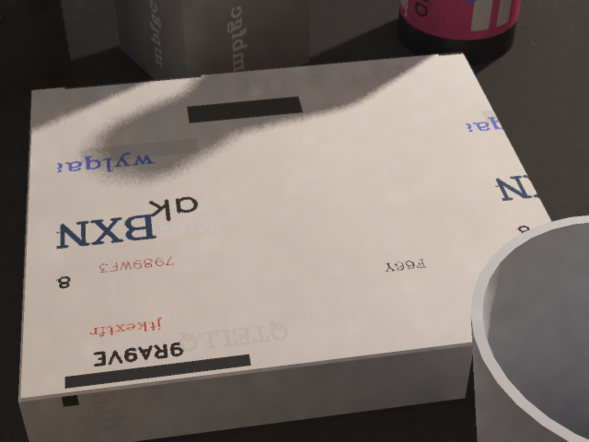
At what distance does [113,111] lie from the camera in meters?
0.438

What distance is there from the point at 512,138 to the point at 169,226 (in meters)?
0.176

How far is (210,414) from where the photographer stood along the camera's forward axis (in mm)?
344

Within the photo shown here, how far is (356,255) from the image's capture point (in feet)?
1.224

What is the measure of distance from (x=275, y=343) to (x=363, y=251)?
54mm

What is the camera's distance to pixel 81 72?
1.684 ft

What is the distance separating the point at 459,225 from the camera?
38.5 cm

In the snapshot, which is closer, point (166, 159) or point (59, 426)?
point (59, 426)

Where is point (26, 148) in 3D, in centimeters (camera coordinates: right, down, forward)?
(-12.1, -3.3, 46.7)

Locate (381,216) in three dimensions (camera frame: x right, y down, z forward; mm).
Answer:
(33, -2, 389)

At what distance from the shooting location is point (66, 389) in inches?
12.87

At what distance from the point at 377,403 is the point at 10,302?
146 millimetres

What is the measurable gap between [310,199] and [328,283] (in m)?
0.046

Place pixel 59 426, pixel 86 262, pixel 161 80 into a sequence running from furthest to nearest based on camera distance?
pixel 161 80 > pixel 86 262 > pixel 59 426

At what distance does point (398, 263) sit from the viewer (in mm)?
370

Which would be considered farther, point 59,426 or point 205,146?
point 205,146

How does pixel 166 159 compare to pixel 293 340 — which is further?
pixel 166 159

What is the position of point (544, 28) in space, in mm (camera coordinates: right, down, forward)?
(132, -102, 546)

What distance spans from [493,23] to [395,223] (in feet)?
0.544

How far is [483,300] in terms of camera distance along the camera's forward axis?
27.5 centimetres

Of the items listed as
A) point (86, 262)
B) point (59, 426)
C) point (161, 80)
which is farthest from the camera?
point (161, 80)

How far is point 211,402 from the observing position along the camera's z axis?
34.0 cm

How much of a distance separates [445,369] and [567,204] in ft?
0.411
